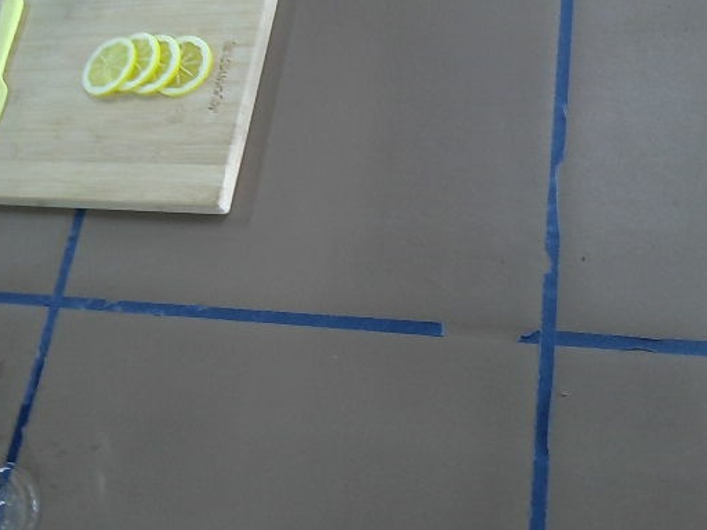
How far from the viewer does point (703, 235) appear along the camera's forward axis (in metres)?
0.42

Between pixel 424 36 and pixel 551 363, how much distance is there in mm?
291

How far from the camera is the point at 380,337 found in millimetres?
457

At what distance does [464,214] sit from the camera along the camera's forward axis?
1.546ft

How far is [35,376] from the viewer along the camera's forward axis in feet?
1.72

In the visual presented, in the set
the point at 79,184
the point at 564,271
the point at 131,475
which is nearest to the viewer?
the point at 564,271

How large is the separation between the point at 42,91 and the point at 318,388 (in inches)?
15.39

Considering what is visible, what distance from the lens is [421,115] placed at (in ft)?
1.68

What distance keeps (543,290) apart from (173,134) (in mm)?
330

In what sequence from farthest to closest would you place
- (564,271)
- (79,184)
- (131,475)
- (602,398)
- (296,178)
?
(79,184)
(296,178)
(131,475)
(564,271)
(602,398)

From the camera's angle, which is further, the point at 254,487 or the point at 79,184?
the point at 79,184

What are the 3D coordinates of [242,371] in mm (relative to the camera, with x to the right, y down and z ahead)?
(-82, 79, 476)

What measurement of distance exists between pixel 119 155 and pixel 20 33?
20.0 cm

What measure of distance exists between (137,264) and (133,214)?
0.153 ft

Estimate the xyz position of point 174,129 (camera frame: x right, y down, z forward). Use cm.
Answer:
(-15.1, -11.5, 55.0)

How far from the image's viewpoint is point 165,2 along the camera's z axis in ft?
1.98

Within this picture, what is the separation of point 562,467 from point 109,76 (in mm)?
490

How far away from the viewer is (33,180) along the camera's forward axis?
572 mm

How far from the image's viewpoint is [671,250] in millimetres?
422

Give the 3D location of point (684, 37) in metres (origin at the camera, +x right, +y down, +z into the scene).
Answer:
(0.249, -0.171, 0.472)

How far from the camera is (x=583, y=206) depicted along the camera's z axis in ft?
1.47

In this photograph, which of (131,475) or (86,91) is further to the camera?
(86,91)
